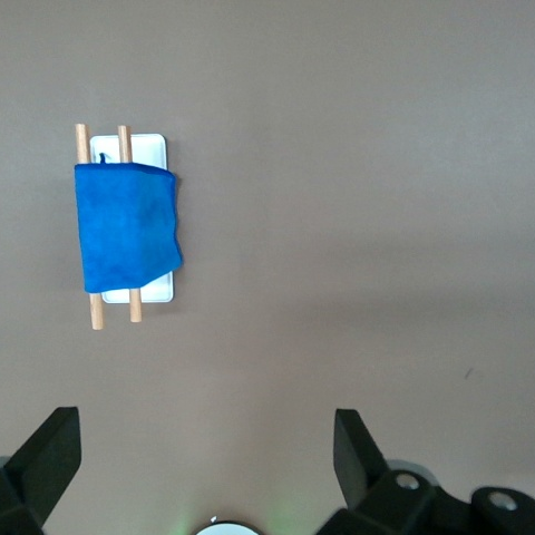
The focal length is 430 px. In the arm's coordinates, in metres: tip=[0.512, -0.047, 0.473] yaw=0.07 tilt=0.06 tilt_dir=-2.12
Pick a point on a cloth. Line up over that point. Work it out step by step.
Cloth: at (125, 200)
Where the gripper would land: (238, 270)
Error right in the picture ~ -0.129 m
Error up in the picture ~ 0.101 m
Picture right, in the arm's axes = (cos(yaw), sin(yaw)) = (cos(0.07), sin(0.07)) = (0.998, 0.070)
Picture up, in the arm's axes = (-sin(yaw), cos(yaw)) = (-0.070, 0.998)
Move = error right * picture right + error up * picture up = -0.129 * (0.998, 0.070) + 0.101 * (-0.070, 0.998) = (-0.136, 0.092) m
Target = tip + move = (0.512, -0.047) + (-0.136, 0.092) = (0.376, 0.045) m
Distance to move = sqrt((-0.136)**2 + 0.092**2) = 0.164 m
Lined up before the move (within 0.02 m)? 0.164 >= 0.02, so no
